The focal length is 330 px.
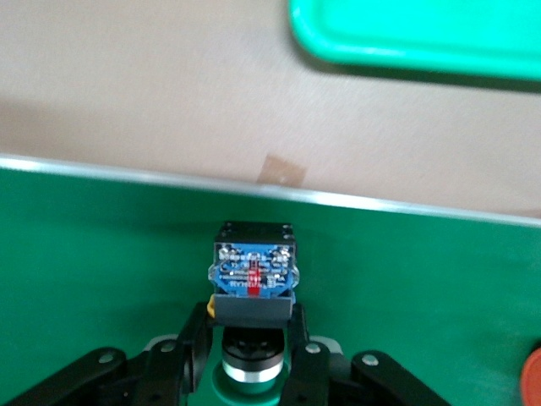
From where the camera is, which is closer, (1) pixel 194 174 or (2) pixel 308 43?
(2) pixel 308 43

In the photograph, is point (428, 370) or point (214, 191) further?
point (428, 370)

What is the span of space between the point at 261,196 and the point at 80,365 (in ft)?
0.301

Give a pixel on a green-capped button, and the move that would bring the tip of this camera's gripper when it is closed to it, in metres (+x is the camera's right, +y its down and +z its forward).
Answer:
(253, 369), offset (0.003, 0.005, -0.037)

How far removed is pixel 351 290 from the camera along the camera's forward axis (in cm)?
15.8

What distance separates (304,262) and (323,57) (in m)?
0.123

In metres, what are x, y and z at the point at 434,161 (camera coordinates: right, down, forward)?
(0.111, -0.029, 0.222)

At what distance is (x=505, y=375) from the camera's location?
0.186 meters

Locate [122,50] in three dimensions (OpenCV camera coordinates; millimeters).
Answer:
(-97, -99, 209)

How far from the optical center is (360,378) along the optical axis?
10.3cm

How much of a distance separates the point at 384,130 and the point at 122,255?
0.581 ft

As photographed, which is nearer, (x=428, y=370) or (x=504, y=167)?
(x=428, y=370)

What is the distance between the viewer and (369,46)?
7.45 inches

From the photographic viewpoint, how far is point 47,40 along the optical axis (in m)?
0.208

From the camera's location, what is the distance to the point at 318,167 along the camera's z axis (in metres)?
0.223

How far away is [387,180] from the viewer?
0.224 metres

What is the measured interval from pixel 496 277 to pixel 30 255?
0.763 ft

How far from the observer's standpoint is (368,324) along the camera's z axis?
0.168 meters
